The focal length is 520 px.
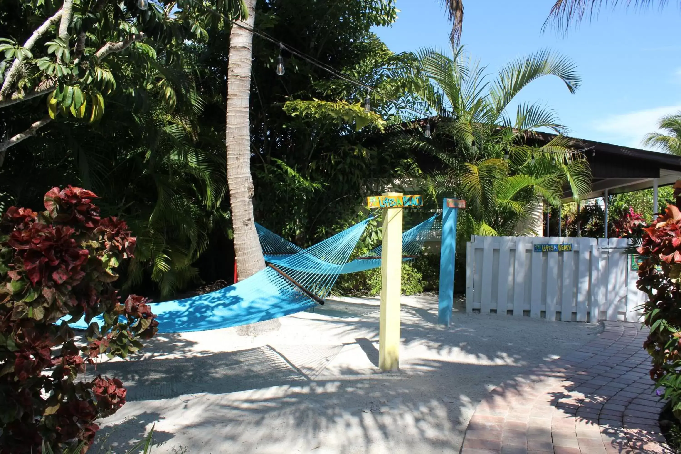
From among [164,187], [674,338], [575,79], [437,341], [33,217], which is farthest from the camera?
[575,79]

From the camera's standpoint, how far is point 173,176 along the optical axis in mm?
6551

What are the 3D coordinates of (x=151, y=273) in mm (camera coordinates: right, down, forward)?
(-2776, 684, 7691)

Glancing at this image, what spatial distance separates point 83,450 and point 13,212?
1090 millimetres

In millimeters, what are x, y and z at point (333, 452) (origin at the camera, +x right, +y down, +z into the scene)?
(-38, 1236, 2873)

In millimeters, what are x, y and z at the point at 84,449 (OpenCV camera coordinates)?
(-1117, 972, 2289)

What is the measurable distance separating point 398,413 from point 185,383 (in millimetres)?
1740

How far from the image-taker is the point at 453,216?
6203 mm

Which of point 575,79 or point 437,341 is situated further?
point 575,79

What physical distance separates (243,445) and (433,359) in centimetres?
226

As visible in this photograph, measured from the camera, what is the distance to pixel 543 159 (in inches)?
289

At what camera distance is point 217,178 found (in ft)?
23.3

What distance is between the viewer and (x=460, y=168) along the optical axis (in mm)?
7777

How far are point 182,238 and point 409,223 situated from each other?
11.8 feet

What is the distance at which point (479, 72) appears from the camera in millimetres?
7688

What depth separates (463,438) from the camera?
3.06 m

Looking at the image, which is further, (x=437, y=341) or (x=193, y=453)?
(x=437, y=341)

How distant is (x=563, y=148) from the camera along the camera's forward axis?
24.6 feet

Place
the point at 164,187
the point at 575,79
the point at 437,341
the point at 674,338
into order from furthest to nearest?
the point at 575,79
the point at 164,187
the point at 437,341
the point at 674,338

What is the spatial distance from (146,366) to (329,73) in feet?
17.4

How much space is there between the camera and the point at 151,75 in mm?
5637

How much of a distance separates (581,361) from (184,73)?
5139mm

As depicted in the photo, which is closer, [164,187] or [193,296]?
[164,187]
